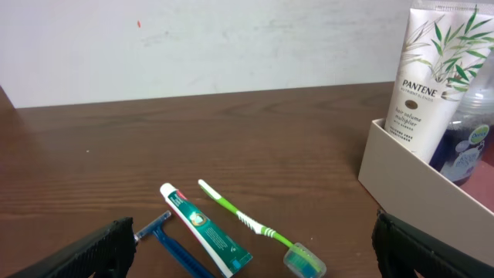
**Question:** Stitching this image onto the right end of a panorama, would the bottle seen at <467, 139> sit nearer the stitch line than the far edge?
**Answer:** no

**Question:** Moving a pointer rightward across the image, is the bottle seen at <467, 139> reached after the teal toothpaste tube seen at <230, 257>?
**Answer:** yes

